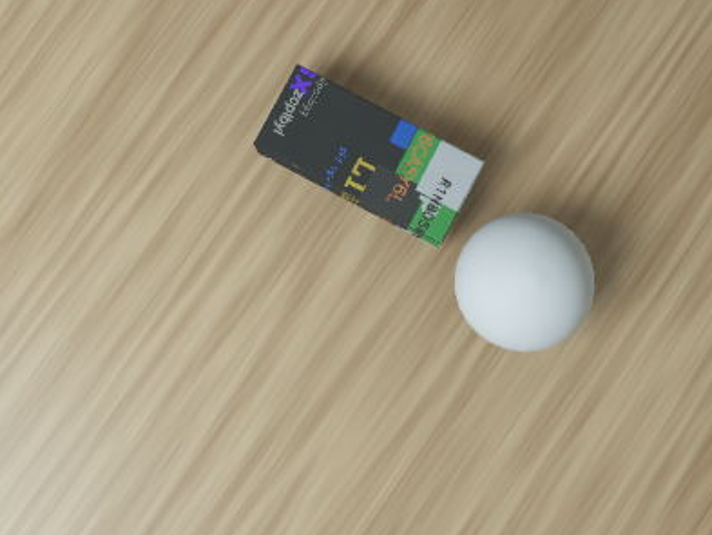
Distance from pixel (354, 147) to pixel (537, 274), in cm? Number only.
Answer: 11
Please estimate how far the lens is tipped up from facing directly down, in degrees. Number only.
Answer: 3
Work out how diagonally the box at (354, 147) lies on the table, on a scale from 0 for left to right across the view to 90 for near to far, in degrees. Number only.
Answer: 28
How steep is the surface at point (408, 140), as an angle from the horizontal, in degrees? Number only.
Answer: 0
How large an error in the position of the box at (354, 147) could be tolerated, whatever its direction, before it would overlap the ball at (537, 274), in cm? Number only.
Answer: 1
